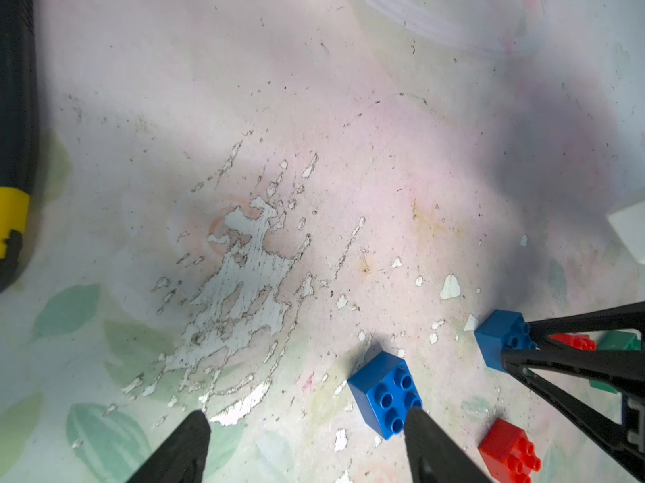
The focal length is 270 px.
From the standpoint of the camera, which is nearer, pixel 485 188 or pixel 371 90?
pixel 371 90

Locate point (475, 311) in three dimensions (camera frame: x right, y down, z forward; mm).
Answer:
(118, 51, 215)

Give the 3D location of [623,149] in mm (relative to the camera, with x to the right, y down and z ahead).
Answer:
(348, -99, 345)

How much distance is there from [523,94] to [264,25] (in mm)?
234

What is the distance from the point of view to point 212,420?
4.94 inches

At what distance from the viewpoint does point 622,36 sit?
35.3 cm

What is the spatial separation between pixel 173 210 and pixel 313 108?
9.4 cm

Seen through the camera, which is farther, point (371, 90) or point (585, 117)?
point (585, 117)

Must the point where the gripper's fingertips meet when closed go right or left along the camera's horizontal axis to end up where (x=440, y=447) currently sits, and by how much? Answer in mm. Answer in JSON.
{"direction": "right", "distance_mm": 37}

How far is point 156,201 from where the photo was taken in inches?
4.76

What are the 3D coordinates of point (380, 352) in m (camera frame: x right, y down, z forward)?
(0.036, 0.067, 0.172)

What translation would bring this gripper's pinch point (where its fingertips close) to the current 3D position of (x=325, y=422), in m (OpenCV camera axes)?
(0.007, 0.043, 0.061)

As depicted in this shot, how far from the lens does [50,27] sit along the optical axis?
0.11 metres

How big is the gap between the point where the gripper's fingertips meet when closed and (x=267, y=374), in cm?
5.4

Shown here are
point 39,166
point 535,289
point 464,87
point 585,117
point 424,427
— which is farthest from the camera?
point 585,117

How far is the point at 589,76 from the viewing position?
31.3 cm

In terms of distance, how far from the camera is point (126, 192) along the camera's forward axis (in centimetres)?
11.6

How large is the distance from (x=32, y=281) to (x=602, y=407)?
1.592 ft

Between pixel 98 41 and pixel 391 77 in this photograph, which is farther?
pixel 391 77

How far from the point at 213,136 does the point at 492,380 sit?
0.849 ft

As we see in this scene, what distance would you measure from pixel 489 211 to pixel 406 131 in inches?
3.84

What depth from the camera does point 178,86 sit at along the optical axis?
5.07 inches

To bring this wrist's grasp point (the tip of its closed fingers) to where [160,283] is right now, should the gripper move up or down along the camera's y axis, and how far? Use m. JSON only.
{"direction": "up", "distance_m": 0.038}

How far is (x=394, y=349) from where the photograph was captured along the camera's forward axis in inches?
7.03

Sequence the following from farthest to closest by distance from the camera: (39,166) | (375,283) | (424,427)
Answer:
(375,283) → (39,166) → (424,427)

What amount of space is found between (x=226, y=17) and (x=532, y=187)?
0.27 metres

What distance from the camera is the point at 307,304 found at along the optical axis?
152mm
